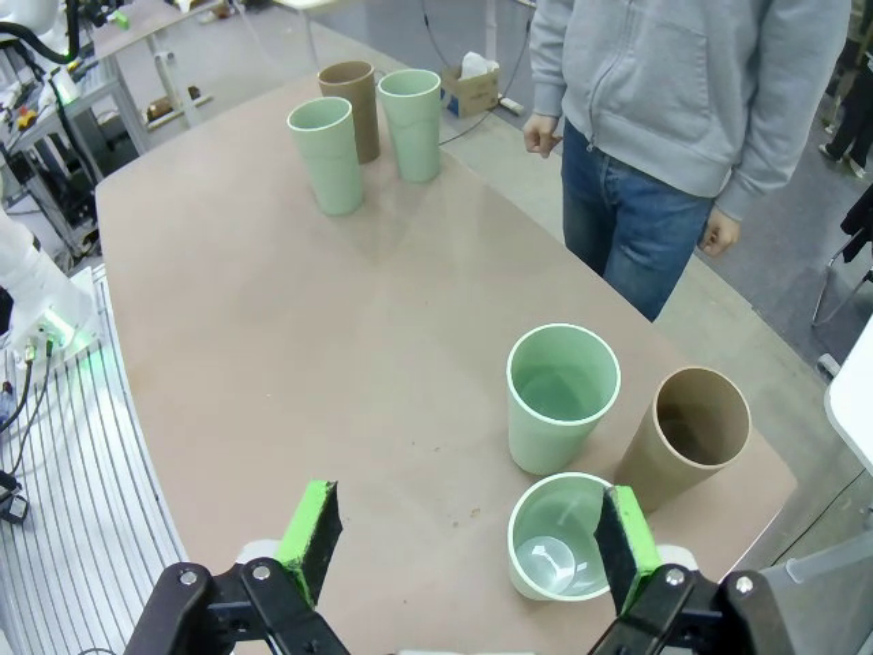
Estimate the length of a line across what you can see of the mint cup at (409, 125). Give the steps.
Physical size ≈ 7.2 cm
Edge pixels: (389, 127), (439, 124)
Size in the image = √((439 - 389)² + (127 - 124)²) = 50 px
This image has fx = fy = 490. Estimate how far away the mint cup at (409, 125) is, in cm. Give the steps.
Distance = focal length × physical size / size in the image = 490 × 7.2 / 50 = 70.6 cm
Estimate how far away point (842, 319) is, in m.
1.614
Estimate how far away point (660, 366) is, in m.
0.539
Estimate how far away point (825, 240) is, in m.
1.868
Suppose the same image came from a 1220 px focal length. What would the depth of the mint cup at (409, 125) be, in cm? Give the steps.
Distance = focal length × physical size / size in the image = 1220 × 7.2 / 50 = 175.7 cm
